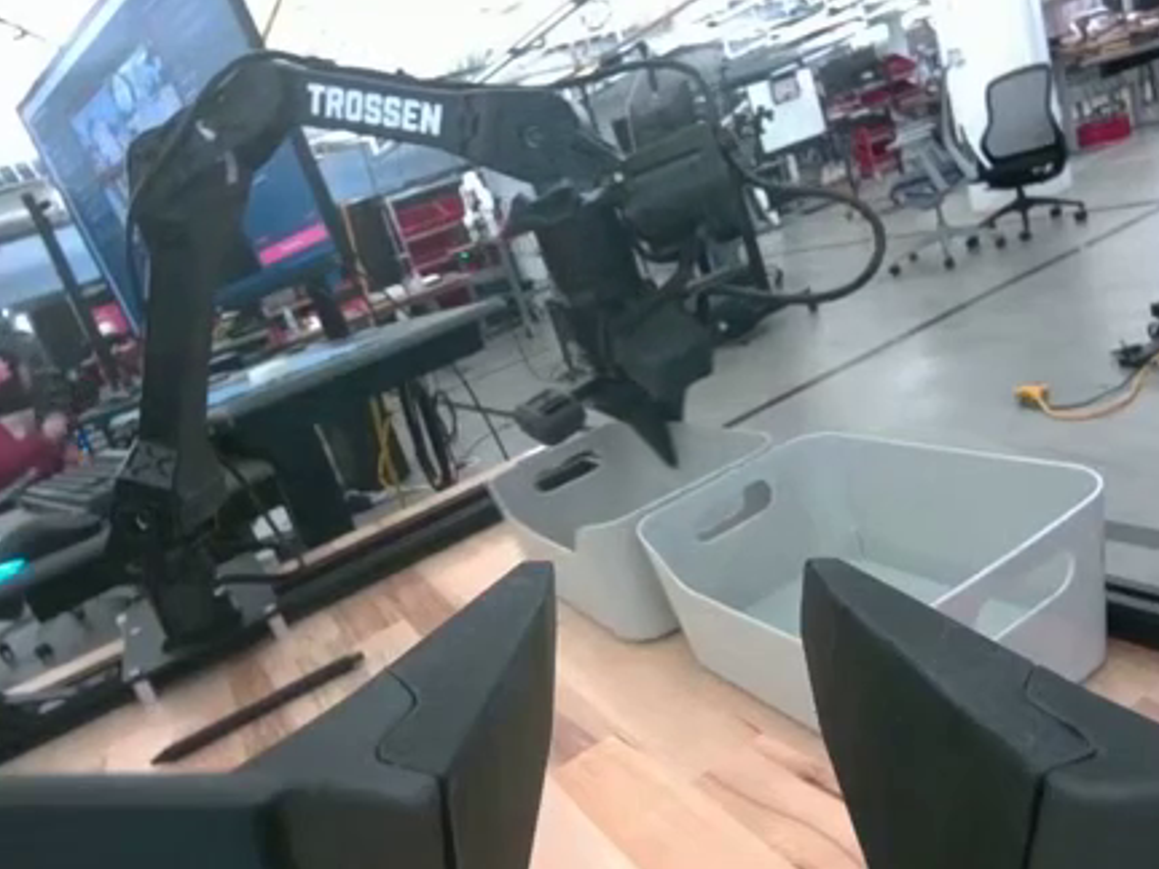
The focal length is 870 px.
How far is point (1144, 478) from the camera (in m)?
2.26
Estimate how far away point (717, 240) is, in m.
0.56
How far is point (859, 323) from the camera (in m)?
4.74
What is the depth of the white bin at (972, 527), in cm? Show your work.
Physical size: about 19.4 cm
Edges: (673, 604), (1104, 530)
Size in pixels = sqrt((1104 - 673)^2 + (604 - 530)^2) = 437 px
Depth = focal length * physical size / size in pixels = 870 * 19.4 / 437 = 38.6 cm
